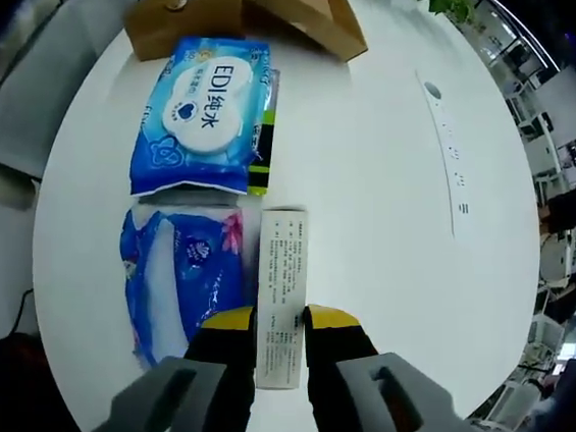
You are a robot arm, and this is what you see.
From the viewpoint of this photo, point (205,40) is 6.3 inches away.
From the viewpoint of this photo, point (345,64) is 9.3 inches away.
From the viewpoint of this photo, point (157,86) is 6.3 inches away.
